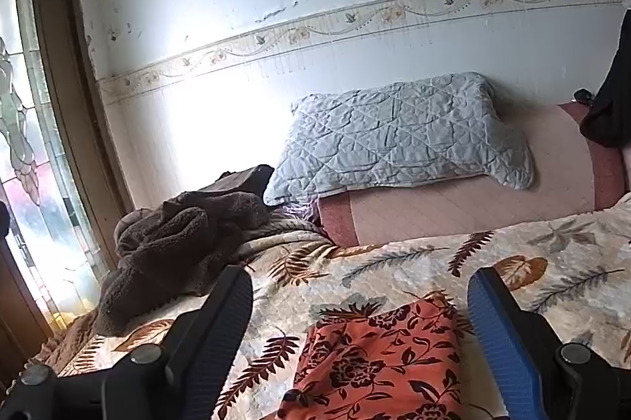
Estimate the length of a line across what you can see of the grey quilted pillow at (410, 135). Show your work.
Physical size ≈ 58.5 cm
Opposite edges: (286, 143), (515, 129)
Size in pixels = √((515 − 286)² + (143 − 129)²) = 229 px
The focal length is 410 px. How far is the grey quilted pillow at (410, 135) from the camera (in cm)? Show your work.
Depth = focal length × physical size / size in pixels = 410 × 58.5 / 229 = 104.7 cm
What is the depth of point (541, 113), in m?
1.094
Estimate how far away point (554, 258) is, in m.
0.759
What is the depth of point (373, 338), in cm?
60.4
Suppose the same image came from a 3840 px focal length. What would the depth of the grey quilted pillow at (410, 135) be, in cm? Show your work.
Depth = focal length × physical size / size in pixels = 3840 × 58.5 / 229 = 981.0 cm
